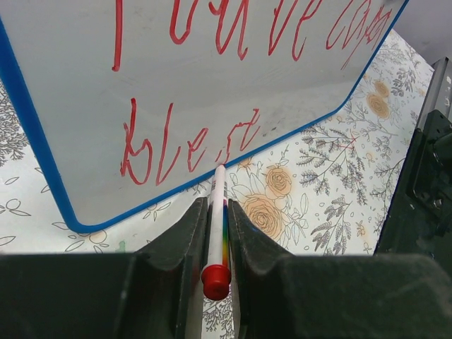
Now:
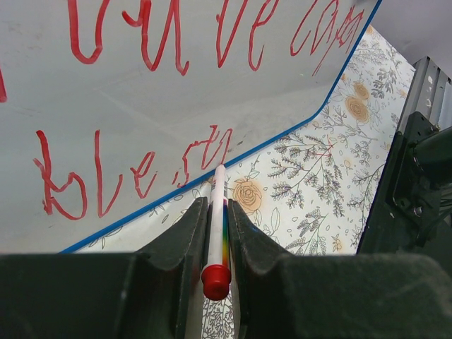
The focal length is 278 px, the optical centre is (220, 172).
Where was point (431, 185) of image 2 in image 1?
[450, 180]
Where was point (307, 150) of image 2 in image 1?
[332, 142]
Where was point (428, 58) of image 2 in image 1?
[446, 58]
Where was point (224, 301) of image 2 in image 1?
hidden
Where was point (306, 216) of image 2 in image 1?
[332, 202]
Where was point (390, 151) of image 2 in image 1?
[410, 146]
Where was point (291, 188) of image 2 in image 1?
[318, 176]
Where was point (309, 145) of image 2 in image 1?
[334, 138]
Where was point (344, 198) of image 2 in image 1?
[366, 188]
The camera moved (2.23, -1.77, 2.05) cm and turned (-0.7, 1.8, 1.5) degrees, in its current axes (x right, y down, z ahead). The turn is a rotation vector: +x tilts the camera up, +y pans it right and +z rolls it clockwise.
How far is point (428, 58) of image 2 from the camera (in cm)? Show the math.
In image 1: (446, 58)
Lens distortion: small
Corrected for the turn = (446, 58) rotated by (0.7, -1.8, -1.5) degrees = (430, 51)
Shift in y = 51 − 58 = -7 px, too small to triangulate
Depth ≈ 52.5 cm
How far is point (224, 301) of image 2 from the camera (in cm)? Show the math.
In image 1: hidden, so can't triangulate
Depth ≈ 18.7 cm
